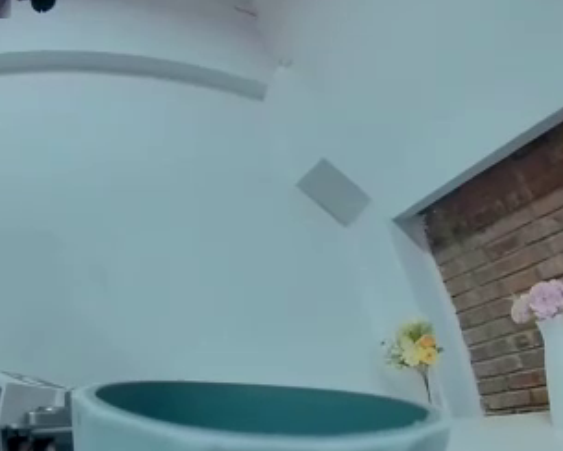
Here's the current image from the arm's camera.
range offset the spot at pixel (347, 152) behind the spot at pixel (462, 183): 15.9 cm.
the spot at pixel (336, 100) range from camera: 111.6 cm.
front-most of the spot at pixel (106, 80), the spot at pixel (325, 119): The spot at pixel (106, 80).
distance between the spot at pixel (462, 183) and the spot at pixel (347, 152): 39.8 cm.
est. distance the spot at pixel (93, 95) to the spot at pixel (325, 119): 80.2 cm.
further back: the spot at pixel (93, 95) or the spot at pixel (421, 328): The spot at pixel (93, 95).
